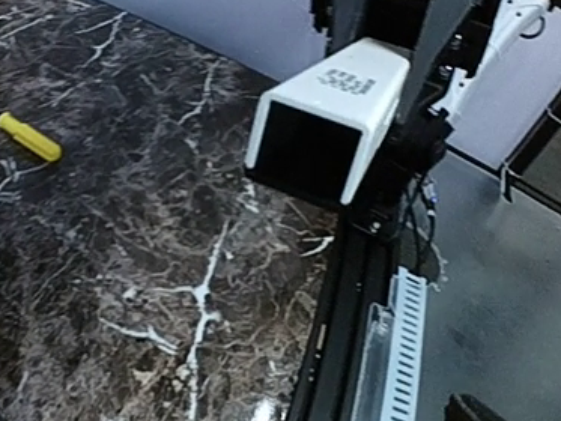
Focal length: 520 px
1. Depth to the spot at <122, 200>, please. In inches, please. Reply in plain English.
Seen from the camera, the spot at <122, 200> lies at a depth of 20 in.
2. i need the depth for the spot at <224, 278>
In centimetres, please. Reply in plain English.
Measured from the camera, the spot at <224, 278> is 49 cm away.
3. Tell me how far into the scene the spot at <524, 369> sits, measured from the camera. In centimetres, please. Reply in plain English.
The estimated depth of the spot at <524, 369> from the camera is 58 cm.
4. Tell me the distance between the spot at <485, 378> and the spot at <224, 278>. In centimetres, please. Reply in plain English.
Between the spot at <485, 378> and the spot at <224, 278>, the distance is 32 cm.
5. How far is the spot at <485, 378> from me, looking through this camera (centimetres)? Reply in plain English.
From the lens, the spot at <485, 378> is about 54 cm away.
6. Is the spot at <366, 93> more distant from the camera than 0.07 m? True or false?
true
